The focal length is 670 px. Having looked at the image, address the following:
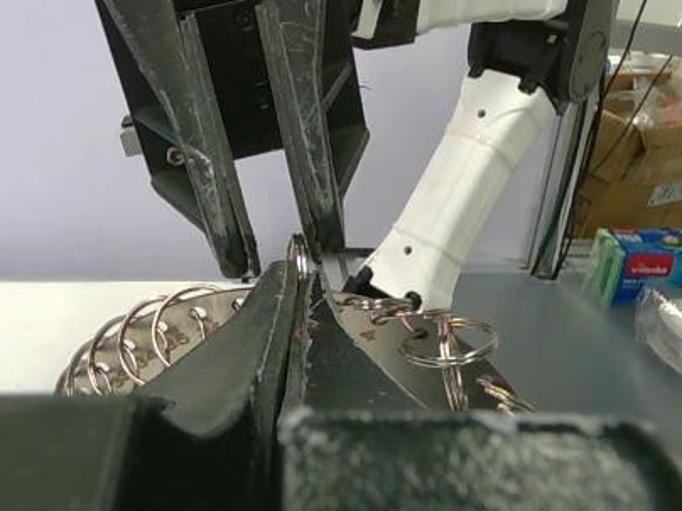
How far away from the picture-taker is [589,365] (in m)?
0.699

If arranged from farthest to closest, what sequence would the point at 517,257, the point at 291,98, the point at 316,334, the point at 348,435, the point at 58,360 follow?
the point at 517,257, the point at 58,360, the point at 291,98, the point at 316,334, the point at 348,435

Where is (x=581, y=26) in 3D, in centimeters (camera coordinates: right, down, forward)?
(16.6, -15.8, 45.1)

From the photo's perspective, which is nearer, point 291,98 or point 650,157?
point 291,98

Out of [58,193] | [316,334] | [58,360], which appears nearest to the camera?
[316,334]

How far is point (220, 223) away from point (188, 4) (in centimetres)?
6.5

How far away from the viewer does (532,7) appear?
43.5cm

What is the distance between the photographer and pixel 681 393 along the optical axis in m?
0.670

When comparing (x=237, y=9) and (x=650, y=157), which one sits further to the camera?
(x=650, y=157)

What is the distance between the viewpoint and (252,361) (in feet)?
0.302

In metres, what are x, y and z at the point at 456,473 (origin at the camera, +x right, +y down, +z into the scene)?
(0.006, 0.010, 0.033)

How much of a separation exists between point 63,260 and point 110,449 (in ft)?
2.752

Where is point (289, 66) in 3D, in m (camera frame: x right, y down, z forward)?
(-0.014, -0.052, 0.179)

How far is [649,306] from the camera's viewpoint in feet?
2.405

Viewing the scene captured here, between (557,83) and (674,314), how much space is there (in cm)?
34.0

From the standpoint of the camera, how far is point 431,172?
19.90 inches

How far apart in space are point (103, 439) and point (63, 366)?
0.666m

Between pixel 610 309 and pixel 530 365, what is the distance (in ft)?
0.529

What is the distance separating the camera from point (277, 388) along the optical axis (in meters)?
0.084

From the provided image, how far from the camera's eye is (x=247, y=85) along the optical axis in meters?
0.209

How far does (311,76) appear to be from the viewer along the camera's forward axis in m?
0.182

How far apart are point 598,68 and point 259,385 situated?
1.593 ft

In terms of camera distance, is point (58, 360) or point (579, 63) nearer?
point (579, 63)
